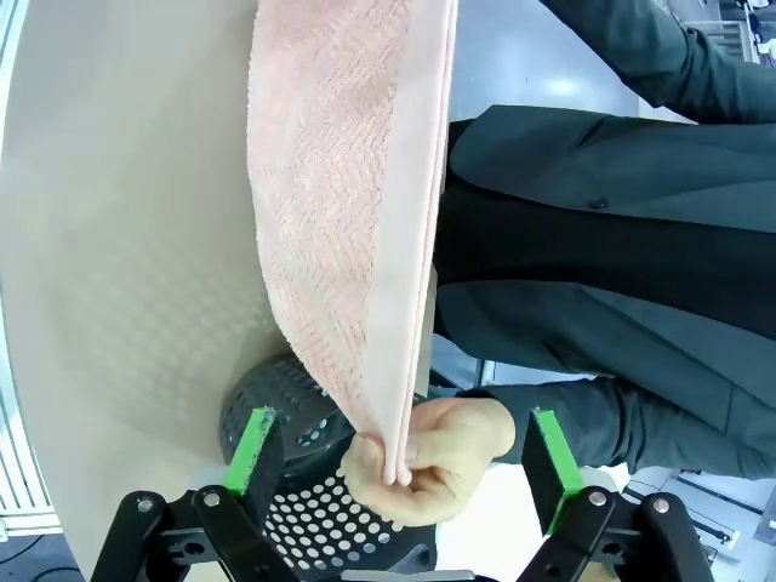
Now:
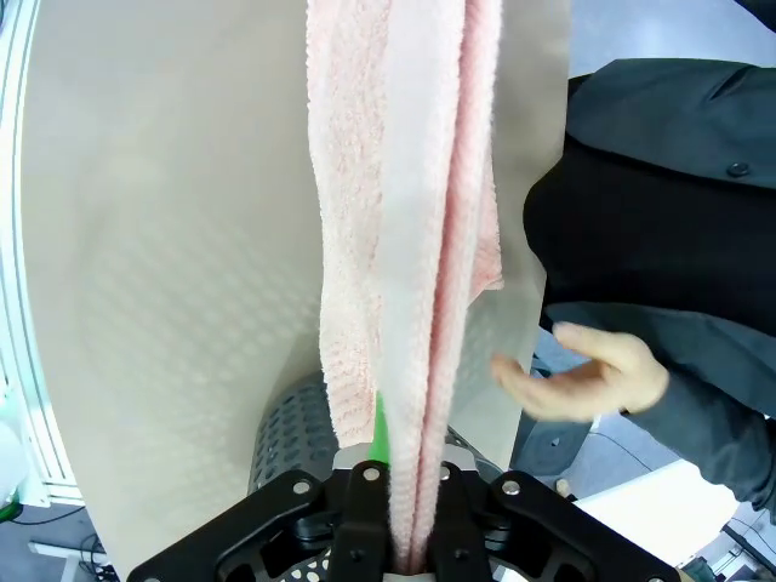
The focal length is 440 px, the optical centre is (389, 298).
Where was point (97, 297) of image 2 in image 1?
[73, 309]
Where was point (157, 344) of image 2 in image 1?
[128, 349]
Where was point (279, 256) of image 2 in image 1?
[232, 263]
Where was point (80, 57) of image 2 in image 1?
[58, 87]
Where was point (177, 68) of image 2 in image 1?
[146, 103]
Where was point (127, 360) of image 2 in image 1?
[101, 366]
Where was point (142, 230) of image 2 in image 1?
[115, 246]
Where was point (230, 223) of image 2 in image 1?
[192, 237]
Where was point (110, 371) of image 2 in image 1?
[85, 379]
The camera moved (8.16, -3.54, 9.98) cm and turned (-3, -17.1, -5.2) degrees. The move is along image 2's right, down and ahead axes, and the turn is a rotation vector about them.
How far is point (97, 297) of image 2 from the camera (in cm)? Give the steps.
Same point in image 1: (73, 309)
Lens distortion: too large to triangulate
Estimated depth ≈ 37.6 cm
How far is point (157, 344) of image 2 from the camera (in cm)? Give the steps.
Same point in image 1: (128, 349)
Lens distortion: too large to triangulate
Estimated depth ≈ 40.9 cm
